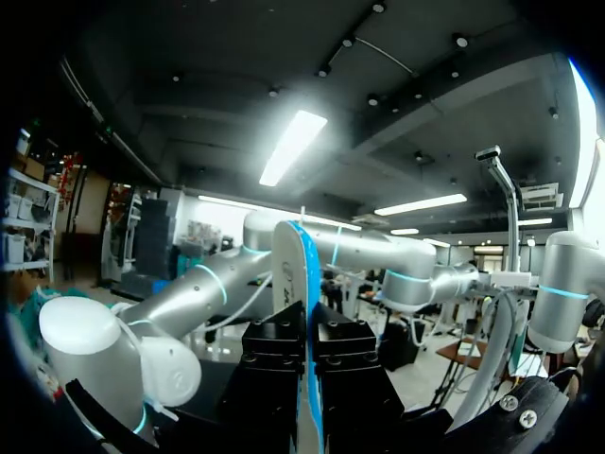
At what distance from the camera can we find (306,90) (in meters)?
2.040

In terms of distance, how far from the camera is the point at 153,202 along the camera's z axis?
142.5cm

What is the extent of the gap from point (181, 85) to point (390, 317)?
4.217 m

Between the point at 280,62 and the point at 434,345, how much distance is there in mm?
4381

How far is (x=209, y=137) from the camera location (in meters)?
3.345

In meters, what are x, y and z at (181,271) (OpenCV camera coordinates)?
(-1.232, 0.377, 1.649)

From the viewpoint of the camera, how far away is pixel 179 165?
15.051 ft

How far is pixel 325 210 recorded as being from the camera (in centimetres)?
600.1

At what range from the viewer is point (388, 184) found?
438.3 cm

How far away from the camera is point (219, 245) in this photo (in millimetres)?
5362

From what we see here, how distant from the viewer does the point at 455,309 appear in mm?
3566

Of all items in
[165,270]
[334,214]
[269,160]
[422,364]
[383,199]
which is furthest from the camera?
[334,214]

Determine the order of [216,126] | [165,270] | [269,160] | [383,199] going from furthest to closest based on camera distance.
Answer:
[383,199]
[216,126]
[269,160]
[165,270]

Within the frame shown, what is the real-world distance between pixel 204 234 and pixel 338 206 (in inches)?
162.65

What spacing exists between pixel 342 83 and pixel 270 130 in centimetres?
130.4

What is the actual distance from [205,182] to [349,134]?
4.182 metres

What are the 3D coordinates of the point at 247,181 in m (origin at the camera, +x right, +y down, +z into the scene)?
(-1.726, -1.492, 5.435)

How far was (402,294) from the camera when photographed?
44.1cm

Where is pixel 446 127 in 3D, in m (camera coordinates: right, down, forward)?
(2.075, -1.580, 2.135)

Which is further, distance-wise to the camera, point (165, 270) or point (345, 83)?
point (345, 83)

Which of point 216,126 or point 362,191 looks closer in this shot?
point 216,126

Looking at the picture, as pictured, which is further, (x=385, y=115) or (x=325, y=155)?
(x=325, y=155)

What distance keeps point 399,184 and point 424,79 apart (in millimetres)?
3046
